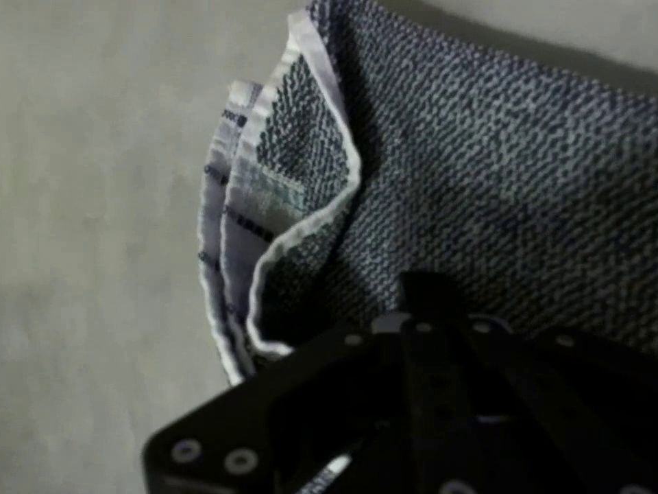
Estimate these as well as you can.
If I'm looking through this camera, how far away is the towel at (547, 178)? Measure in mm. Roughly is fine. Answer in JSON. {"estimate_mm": 143}
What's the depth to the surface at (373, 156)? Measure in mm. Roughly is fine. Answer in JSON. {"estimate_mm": 177}
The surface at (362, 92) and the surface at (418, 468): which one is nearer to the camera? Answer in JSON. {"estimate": "surface at (418, 468)"}
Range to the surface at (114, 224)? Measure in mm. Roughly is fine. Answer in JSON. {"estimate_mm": 353}
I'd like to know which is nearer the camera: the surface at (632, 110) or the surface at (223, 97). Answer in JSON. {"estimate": "surface at (632, 110)"}
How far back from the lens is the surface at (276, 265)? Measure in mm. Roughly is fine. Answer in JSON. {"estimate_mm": 183}
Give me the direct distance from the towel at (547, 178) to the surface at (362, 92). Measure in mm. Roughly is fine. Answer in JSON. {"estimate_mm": 71}
